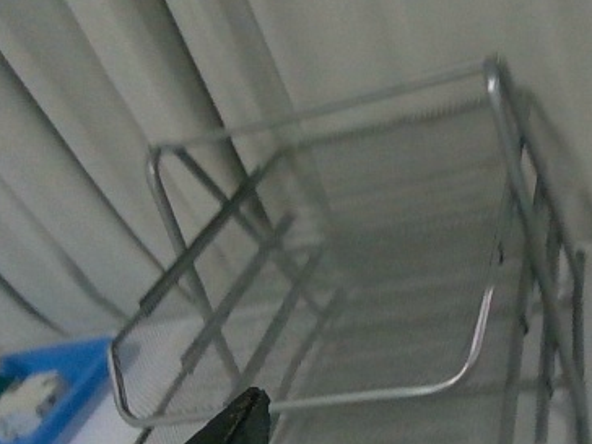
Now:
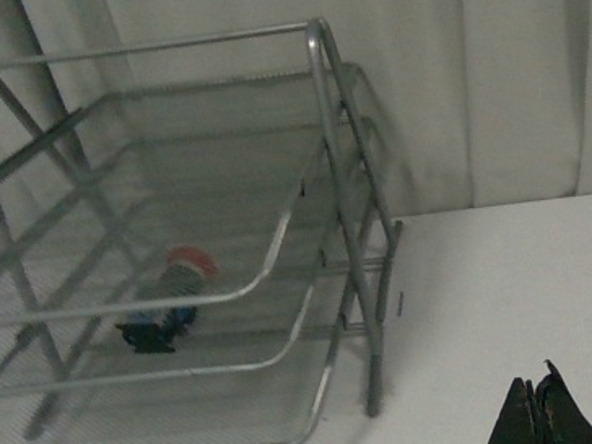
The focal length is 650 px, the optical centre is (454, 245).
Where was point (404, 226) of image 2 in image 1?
[586, 256]
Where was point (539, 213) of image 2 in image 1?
out of view
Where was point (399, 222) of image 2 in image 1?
[580, 251]
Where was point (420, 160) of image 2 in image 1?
out of view
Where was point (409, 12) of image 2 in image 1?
[581, 26]
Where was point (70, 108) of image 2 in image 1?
[249, 168]
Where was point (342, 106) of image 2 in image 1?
[522, 142]
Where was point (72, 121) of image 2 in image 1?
[252, 183]
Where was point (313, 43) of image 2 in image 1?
[492, 84]
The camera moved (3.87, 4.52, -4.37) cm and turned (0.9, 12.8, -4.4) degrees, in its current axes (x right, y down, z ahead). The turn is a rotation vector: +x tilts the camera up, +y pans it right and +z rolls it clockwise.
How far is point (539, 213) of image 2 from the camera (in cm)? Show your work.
Match in image 1: out of view, so can't triangulate
Estimated depth ≈ 70.1 cm
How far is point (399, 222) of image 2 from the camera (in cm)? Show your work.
Match in image 1: (580, 251)
Lens distortion: small
With the camera's turn undone = (580, 251) rotated by (-0.9, -12.8, 4.4) degrees = (432, 265)
Disparity in y = 265 − 222 = 43 px
Pixels from centre = 265 − 245 = 20 px
Depth = (focal length × move down − pixels from centre × move ahead) / disparity = (650 × 4.52 − 20 × (-4.37)) / 43 = (2938 − (-87.4)) / 43 = 3025.4 / 43 = 70.4 cm
